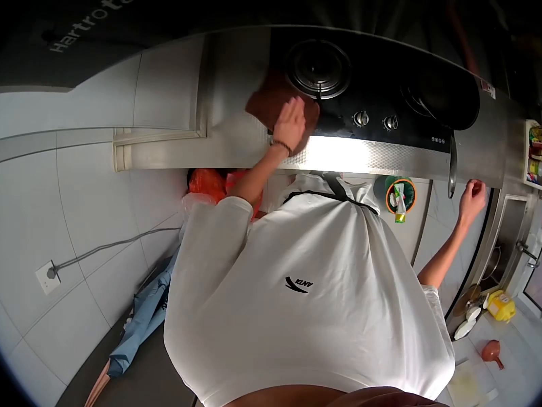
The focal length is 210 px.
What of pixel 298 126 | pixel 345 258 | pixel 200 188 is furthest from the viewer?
pixel 200 188

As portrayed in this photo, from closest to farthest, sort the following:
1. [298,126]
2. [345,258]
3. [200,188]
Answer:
[345,258], [298,126], [200,188]

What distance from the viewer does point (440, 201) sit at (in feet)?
3.761

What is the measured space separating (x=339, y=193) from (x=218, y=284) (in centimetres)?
44.8

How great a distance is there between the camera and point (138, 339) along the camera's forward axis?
0.498 m

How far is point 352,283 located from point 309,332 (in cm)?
10.5

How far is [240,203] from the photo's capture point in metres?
0.434

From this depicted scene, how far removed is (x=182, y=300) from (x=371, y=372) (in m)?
0.226

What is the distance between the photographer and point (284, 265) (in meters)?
0.289

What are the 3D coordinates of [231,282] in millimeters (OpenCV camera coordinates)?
(-51, 100, 251)

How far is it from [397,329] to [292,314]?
5.65 inches

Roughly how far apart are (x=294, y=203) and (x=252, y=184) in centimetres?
12.0

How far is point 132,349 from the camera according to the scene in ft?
1.530

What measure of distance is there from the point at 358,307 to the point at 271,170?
41.1 cm

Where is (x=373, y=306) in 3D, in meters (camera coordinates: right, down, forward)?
(0.131, 0.135, 0.224)

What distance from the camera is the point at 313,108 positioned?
1.920 feet

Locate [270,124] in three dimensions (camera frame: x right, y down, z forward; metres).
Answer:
(-0.002, -0.241, 0.605)

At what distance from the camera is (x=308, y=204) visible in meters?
0.458

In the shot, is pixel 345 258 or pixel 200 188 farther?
pixel 200 188

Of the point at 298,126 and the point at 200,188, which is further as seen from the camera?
the point at 200,188

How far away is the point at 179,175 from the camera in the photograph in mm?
1270

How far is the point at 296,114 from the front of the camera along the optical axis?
58.5cm
